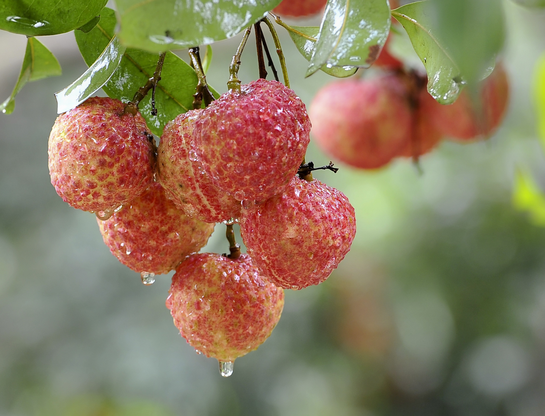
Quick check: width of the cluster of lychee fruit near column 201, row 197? To grasp the cluster of lychee fruit near column 201, row 197, the gripper must open about 9.2 cm.
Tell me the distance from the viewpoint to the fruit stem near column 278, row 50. The distance from the camera to the fruit stem near column 278, row 50 comes out to 24.5 cm.
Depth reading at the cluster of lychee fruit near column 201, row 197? The distance from the camera to the cluster of lychee fruit near column 201, row 197 is 23.6 cm.
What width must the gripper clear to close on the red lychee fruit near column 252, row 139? Width-wise, the red lychee fruit near column 252, row 139 comes in at 3.3 cm.
